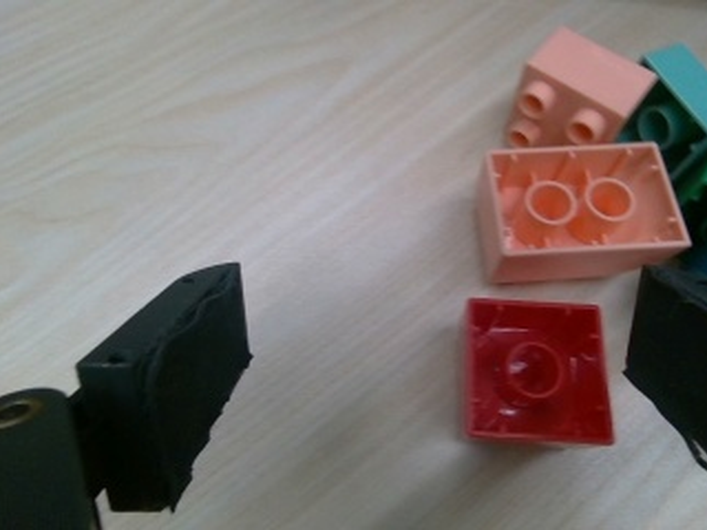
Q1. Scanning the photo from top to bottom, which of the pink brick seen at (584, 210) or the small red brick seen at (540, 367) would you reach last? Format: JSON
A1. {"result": "the small red brick"}

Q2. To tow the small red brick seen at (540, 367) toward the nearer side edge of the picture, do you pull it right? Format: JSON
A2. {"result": "yes"}

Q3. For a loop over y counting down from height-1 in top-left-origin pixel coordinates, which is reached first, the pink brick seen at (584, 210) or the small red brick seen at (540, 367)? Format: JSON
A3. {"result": "the small red brick"}

